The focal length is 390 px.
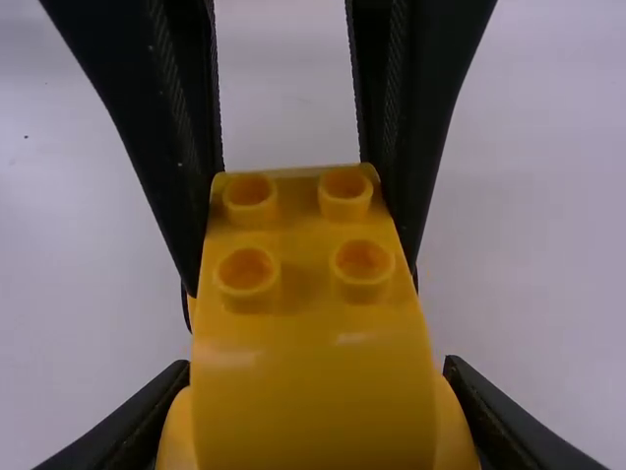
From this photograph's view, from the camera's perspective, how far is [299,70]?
0.761 feet

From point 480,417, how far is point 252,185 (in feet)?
0.191

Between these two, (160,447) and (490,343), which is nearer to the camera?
(160,447)

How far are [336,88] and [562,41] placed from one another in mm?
171

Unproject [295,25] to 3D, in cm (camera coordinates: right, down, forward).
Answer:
(-1.3, -15.2, 28.0)

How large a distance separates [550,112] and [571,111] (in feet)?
0.038

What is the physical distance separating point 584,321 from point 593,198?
0.064 metres

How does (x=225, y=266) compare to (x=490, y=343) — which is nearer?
(x=225, y=266)

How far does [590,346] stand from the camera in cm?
11.3

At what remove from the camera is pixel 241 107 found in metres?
0.203

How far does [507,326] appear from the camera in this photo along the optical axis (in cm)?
11.7

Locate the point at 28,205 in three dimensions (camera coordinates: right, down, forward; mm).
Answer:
(-114, -12, 153)

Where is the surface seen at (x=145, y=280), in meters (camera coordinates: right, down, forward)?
(-0.056, 0.015, 0.128)

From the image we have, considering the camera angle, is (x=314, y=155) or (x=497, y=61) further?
(x=497, y=61)

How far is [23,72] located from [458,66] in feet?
0.897

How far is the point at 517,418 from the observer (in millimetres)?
63

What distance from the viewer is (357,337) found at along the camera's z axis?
0.052 meters

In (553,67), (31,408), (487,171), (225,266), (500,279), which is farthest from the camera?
(553,67)

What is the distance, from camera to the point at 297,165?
17.0cm

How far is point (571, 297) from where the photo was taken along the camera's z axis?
12.4cm

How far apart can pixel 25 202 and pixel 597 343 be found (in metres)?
0.210

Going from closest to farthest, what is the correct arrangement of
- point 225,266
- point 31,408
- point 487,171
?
point 225,266, point 31,408, point 487,171

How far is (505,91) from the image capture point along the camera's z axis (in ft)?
0.707
